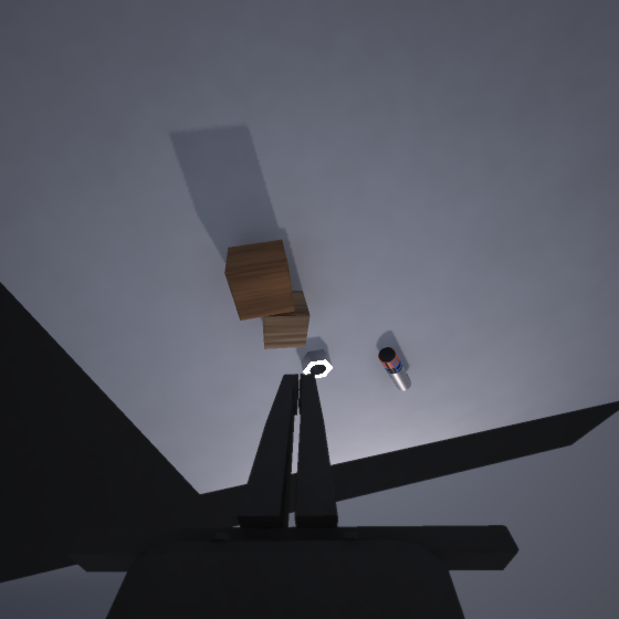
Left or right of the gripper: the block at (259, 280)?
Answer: Should be left.
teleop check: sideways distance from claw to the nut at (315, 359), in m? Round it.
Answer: I'd say 0.01 metres to the right.
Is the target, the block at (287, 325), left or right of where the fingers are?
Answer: Looks like left.
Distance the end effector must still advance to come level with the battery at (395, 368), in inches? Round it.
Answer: Looks like 4 inches.
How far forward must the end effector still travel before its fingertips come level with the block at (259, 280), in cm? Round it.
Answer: Approx. 4 centimetres.
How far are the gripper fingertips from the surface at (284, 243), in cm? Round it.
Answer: It's 9 centimetres.
